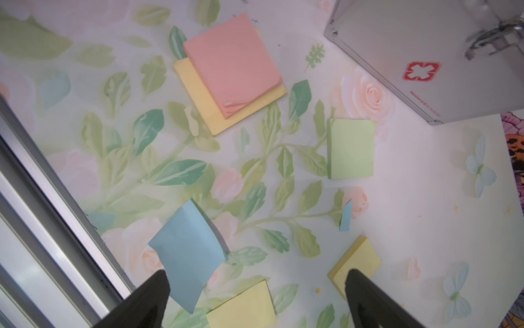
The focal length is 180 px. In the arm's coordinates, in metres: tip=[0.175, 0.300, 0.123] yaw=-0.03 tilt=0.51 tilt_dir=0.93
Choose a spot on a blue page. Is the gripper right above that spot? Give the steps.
Blue page: pixel (186, 245)
Spot straight below the gripper: (225, 211)
Offset right in the image ≈ -0.043 m
Offset up in the image ≈ -0.032 m
Image right, in the arm's axes = (cos(yaw), sin(yaw)) = (cos(-0.03), sin(-0.03)) = (1.000, -0.030)
Image up, in the arm's axes = (-sin(yaw), cos(yaw)) = (0.030, 1.000)
Move = offset right * image right + offset up * image up = -0.043 * (1.000, -0.030) + (-0.032) * (0.030, 1.000) = (-0.044, -0.031) m
New position = tip + move = (0.175, 0.300) + (-0.044, -0.031) = (0.131, 0.269) m
Length of the move = sqrt((-0.044)^2 + (-0.031)^2) = 0.054 m
Lined up (within 0.02 m)? 0.054 >= 0.02, so no
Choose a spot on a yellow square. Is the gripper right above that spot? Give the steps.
Yellow square: pixel (361, 257)
Spot straight below the gripper: (225, 211)
Offset right in the image ≈ 0.198 m
Offset up in the image ≈ -0.076 m
Image right, in the arm's axes = (cos(yaw), sin(yaw)) = (cos(-0.03), sin(-0.03)) = (1.000, -0.030)
Image up, in the arm's axes = (-sin(yaw), cos(yaw)) = (0.030, 1.000)
Move = offset right * image right + offset up * image up = 0.198 * (1.000, -0.030) + (-0.076) * (0.030, 1.000) = (0.196, -0.082) m
New position = tip + move = (0.175, 0.300) + (0.196, -0.082) = (0.371, 0.218) m
Length of the move = sqrt(0.196^2 + (-0.082)^2) = 0.212 m
Lined up (within 0.02 m)? 0.212 >= 0.02, so no
